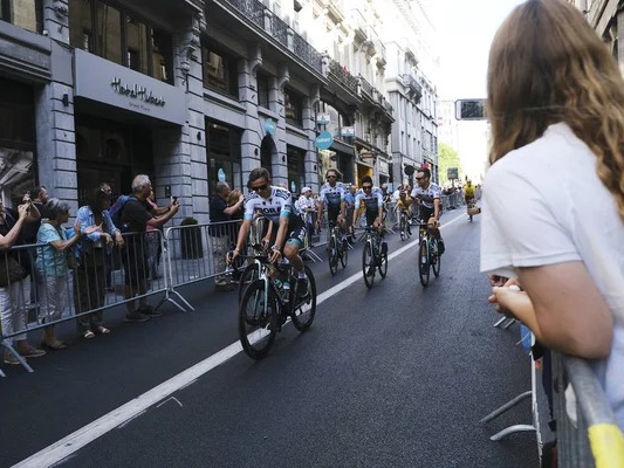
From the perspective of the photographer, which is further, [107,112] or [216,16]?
[216,16]

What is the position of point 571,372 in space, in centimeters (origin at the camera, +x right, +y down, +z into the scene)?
(51, 27, 111)

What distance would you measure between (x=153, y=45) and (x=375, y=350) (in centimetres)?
1354

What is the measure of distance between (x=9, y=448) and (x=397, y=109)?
1980 inches

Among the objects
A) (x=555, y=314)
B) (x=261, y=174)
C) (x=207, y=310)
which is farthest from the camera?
(x=207, y=310)

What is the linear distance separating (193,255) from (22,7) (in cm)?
646

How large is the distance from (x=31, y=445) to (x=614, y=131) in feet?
12.0

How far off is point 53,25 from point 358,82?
25.0m

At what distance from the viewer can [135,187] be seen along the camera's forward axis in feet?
25.7

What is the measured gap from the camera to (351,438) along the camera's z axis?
3381 millimetres

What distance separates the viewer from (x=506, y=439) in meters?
3.29

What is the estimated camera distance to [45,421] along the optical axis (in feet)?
12.8

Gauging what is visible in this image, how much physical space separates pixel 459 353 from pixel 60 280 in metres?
4.37

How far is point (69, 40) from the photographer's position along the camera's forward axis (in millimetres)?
12684

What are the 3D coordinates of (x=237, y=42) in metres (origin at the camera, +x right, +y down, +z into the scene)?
(-2.68, -6.84, 20.34)

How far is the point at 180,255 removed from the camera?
9200 millimetres

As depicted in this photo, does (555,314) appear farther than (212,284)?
No

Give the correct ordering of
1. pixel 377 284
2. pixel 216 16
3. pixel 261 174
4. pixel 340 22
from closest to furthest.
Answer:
pixel 261 174
pixel 377 284
pixel 216 16
pixel 340 22

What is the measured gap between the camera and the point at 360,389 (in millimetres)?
4262

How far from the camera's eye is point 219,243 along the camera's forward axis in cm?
1023

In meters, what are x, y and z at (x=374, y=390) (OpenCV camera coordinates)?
(0.46, 1.16, 4.22)

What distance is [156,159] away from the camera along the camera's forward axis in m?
16.5

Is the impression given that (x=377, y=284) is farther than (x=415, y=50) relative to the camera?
No
